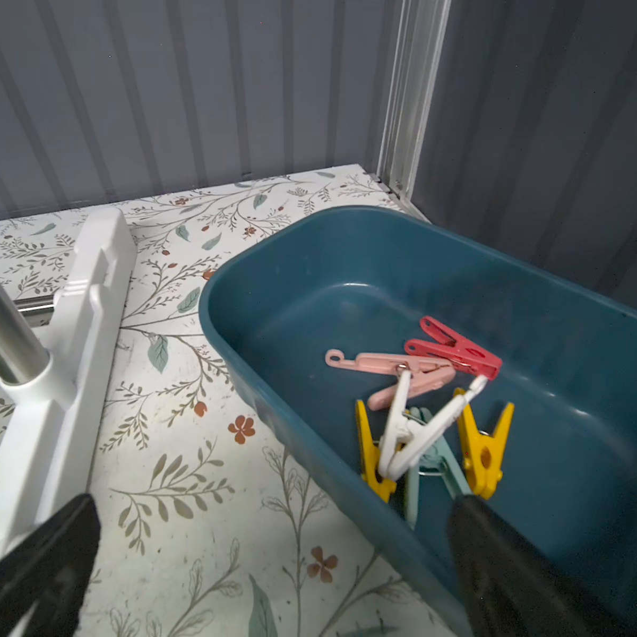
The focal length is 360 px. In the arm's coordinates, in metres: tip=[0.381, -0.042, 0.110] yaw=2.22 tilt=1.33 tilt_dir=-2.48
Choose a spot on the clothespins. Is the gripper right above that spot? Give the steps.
Clothespins: at (414, 431)
Going straight down, the gripper lands at: (287, 612)
Error right in the image: about 0.064 m
Error up in the image: about 0.062 m
Image right, in the arm's axes = (cos(yaw), sin(yaw)) = (cos(2.22), sin(2.22)) = (-0.605, 0.797)
Image up, in the arm's axes = (-sin(yaw), cos(yaw)) = (-0.797, -0.605)
Move = error right * image right + error up * image up = 0.064 * (-0.605, 0.797) + 0.062 * (-0.797, -0.605) = (-0.088, 0.013) m
Target = tip + move = (0.381, -0.042) + (-0.088, 0.013) = (0.293, -0.029) m
Length of the move = sqrt((-0.088)^2 + 0.013^2) = 0.089 m
Lined up (within 0.02 m)? 0.089 >= 0.02, so no
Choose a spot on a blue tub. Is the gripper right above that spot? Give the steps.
Blue tub: at (281, 237)
Going straight down, the gripper lands at: (287, 612)
Error right in the image: about -0.002 m
Error up in the image: about 0.175 m
Image right, in the arm's axes = (cos(yaw), sin(yaw)) = (cos(2.22), sin(2.22)) = (-0.605, 0.797)
Image up, in the arm's axes = (-sin(yaw), cos(yaw)) = (-0.797, -0.605)
Move = error right * image right + error up * image up = -0.002 * (-0.605, 0.797) + 0.175 * (-0.797, -0.605) = (-0.138, -0.107) m
Target = tip + move = (0.381, -0.042) + (-0.138, -0.107) = (0.243, -0.149) m
Length of the move = sqrt((-0.138)^2 + (-0.107)^2) = 0.175 m
Lined up (within 0.02 m)? 0.175 >= 0.02, so no
